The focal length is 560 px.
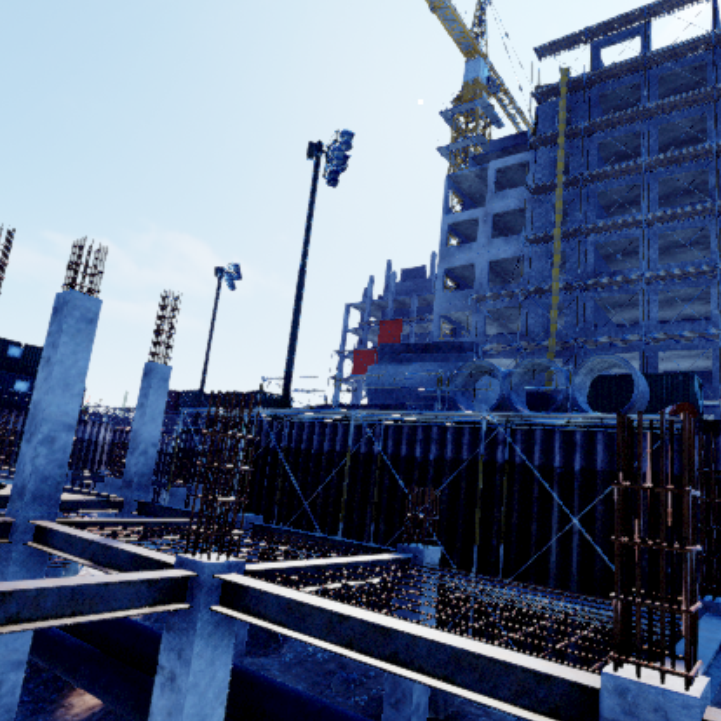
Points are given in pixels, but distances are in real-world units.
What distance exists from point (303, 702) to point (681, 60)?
4540 centimetres

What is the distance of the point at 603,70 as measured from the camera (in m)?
39.9

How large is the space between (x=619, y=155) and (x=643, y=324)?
639 inches

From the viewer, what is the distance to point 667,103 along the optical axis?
36.8 meters

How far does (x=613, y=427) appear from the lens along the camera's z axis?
13144 mm

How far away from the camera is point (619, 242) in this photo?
39.4 meters

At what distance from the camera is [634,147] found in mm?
41409

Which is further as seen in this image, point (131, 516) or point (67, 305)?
point (131, 516)

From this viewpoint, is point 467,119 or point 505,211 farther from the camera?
point 467,119

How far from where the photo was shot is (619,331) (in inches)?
1436

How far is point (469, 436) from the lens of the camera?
1523 cm

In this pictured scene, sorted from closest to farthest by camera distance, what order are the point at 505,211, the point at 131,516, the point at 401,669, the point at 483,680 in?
the point at 483,680 → the point at 401,669 → the point at 131,516 → the point at 505,211

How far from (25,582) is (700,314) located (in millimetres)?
45010

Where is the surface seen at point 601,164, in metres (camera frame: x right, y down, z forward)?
(18.67, -15.10, 42.90)

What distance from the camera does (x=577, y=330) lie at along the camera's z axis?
36443 mm

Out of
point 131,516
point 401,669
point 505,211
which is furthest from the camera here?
point 505,211

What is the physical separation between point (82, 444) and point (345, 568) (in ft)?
121

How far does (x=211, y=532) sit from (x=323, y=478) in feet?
37.4

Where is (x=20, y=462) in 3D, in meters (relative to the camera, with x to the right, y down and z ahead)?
(-6.08, 1.83, 10.05)

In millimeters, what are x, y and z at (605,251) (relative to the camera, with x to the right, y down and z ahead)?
(18114, -8003, 40965)

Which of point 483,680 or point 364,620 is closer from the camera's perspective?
point 483,680

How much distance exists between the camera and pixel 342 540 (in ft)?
38.3

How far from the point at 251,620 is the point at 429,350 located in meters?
16.2
